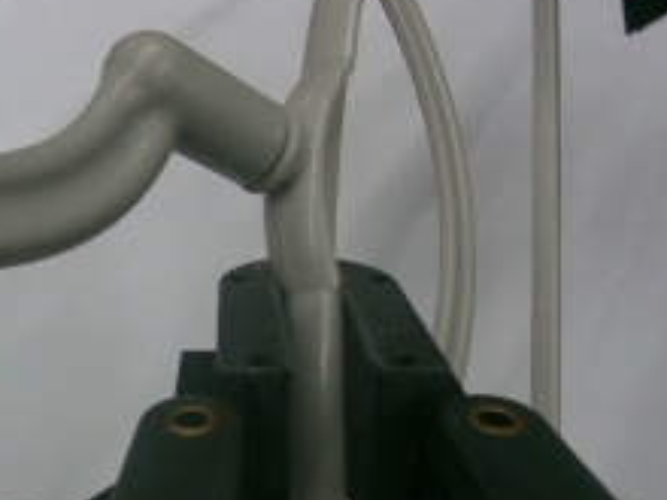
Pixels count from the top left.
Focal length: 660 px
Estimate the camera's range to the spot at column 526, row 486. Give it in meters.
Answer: ~0.063 meters.
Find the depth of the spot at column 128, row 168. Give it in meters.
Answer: ~0.074 meters.
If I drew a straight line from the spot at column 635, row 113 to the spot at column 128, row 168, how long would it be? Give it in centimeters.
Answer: ~37.0 centimeters.
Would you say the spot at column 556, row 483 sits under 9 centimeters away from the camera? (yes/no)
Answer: Yes.
